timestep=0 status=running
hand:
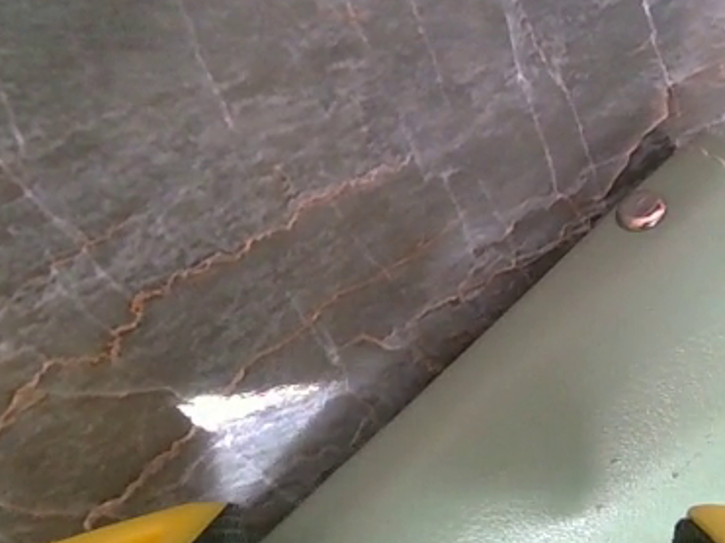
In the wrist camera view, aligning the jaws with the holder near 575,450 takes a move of 1.5 cm to the right and 0.6 cm up.
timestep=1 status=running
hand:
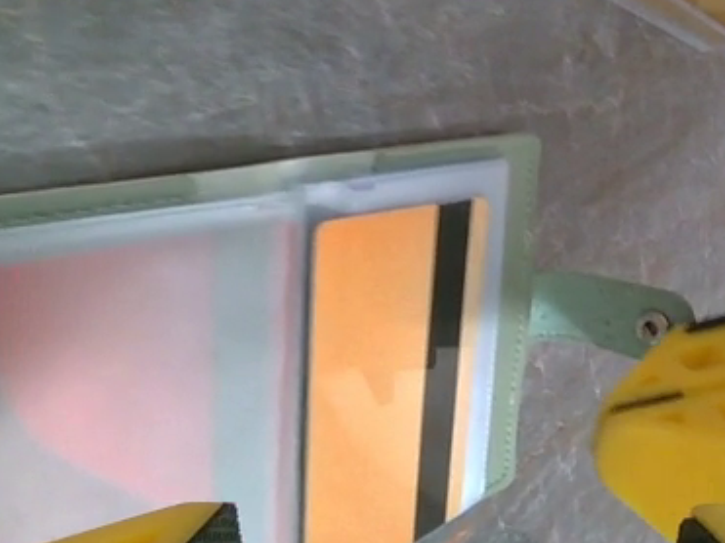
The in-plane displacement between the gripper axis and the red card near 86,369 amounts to 6.0 cm to the left and 0.2 cm up.
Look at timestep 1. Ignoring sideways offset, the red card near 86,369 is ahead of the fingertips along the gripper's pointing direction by 3.2 cm.
